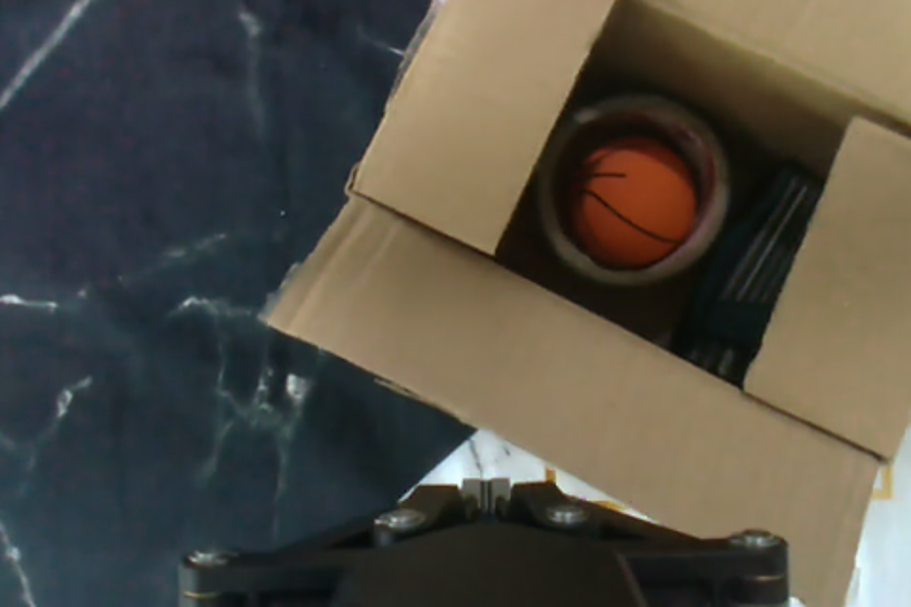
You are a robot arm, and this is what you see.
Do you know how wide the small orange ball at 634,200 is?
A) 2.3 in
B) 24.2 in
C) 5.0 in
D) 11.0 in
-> A
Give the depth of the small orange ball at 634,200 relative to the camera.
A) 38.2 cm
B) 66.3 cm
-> A
